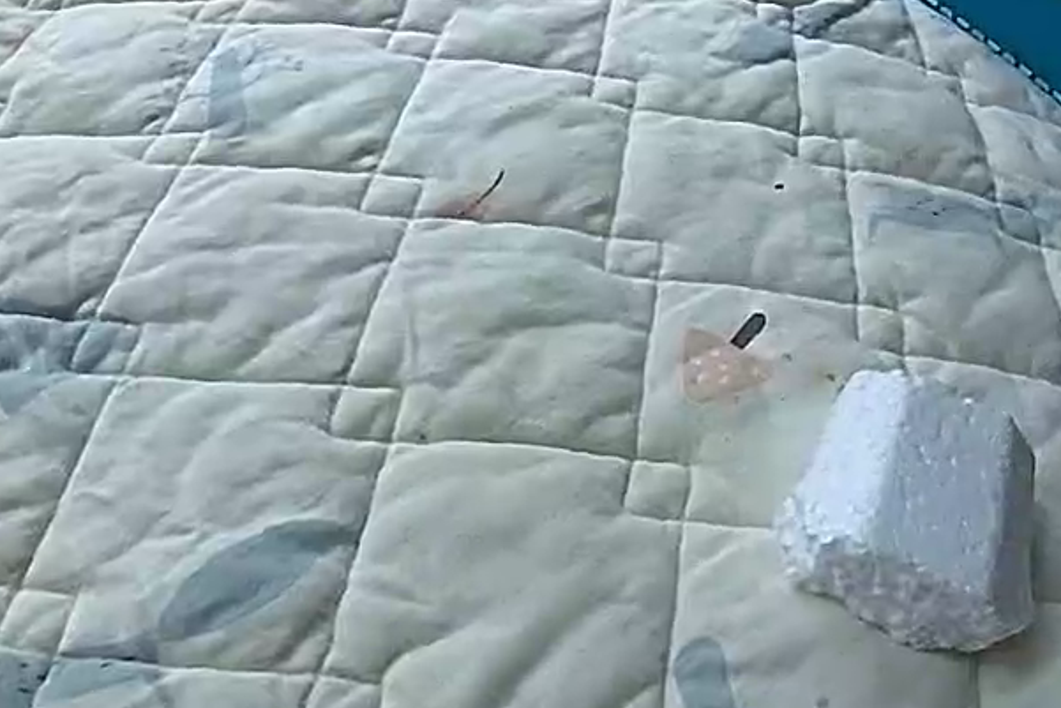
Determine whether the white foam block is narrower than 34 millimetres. nope
